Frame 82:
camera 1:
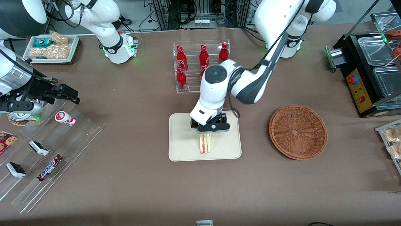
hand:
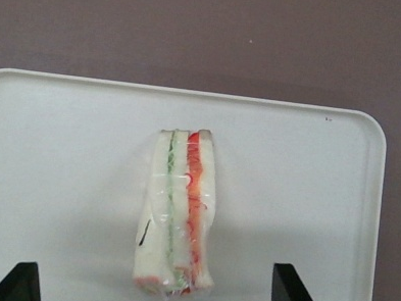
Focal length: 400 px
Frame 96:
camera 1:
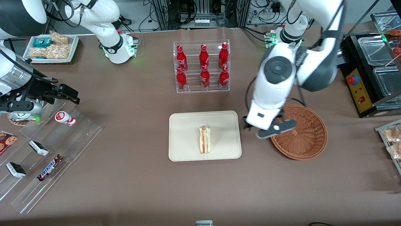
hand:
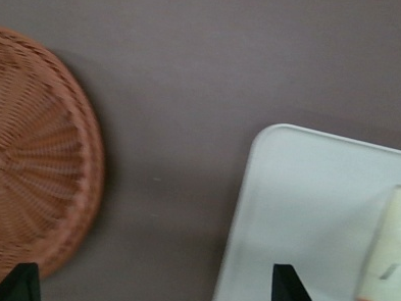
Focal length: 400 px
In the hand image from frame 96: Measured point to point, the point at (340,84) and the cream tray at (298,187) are 124 millimeters apart.
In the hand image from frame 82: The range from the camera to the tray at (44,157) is 342 millimeters.
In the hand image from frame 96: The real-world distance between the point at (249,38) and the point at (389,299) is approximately 301 millimeters.
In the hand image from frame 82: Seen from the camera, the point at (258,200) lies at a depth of 371 millimeters.
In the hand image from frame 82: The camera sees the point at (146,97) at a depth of 355 millimeters.
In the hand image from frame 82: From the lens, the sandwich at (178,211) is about 288 millimeters away.
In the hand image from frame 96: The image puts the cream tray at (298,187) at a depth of 448 millimeters.
